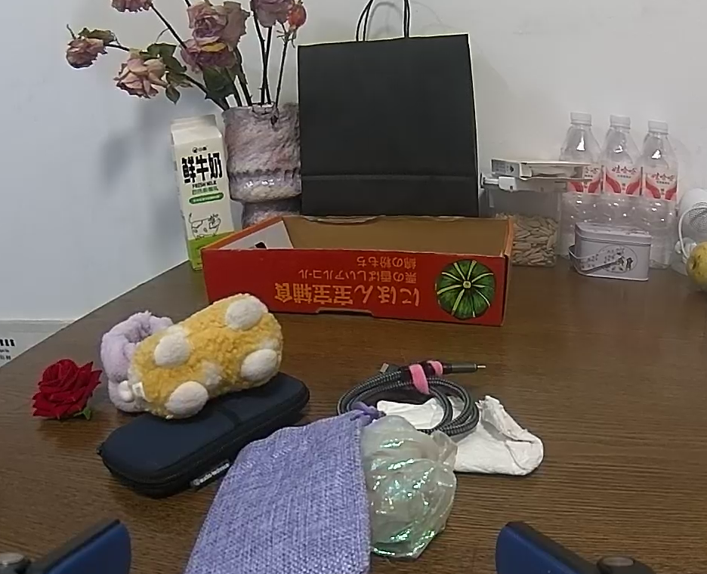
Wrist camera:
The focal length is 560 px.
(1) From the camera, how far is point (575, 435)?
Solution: 0.343 m.
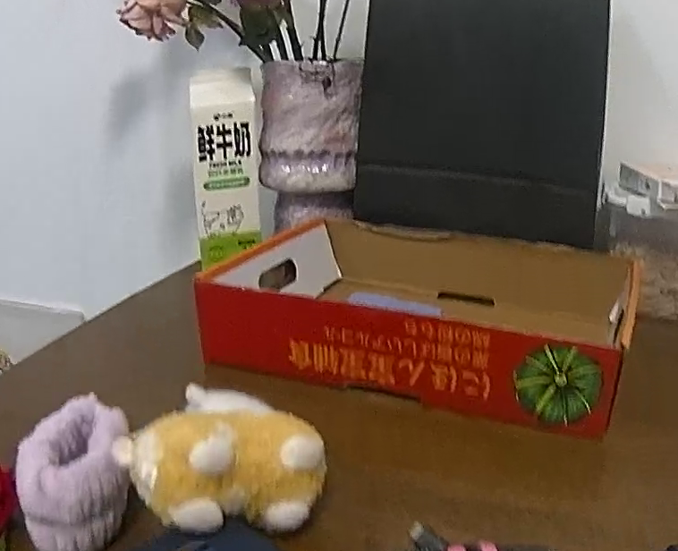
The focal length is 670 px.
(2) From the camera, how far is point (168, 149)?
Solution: 0.941 m.
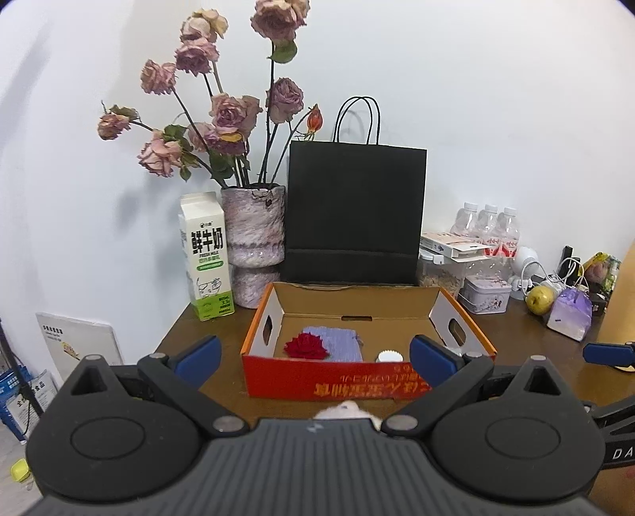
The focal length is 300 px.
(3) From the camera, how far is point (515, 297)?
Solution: 0.640 m.
